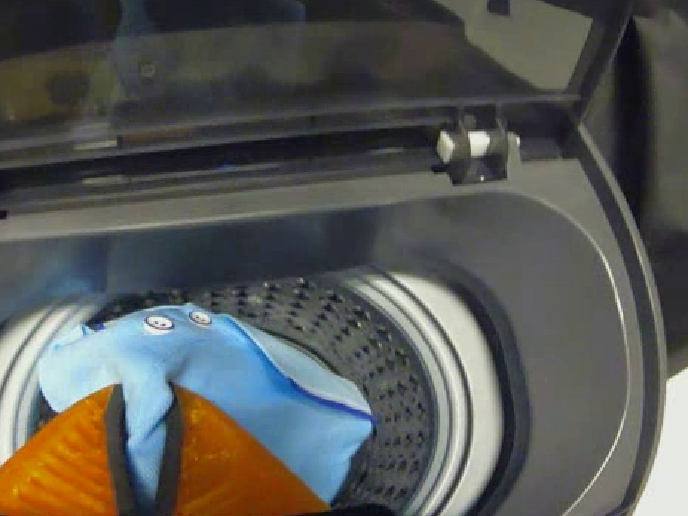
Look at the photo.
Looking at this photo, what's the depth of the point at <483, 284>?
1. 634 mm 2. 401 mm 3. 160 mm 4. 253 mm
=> 4. 253 mm
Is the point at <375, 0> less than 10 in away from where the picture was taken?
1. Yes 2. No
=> 1. Yes
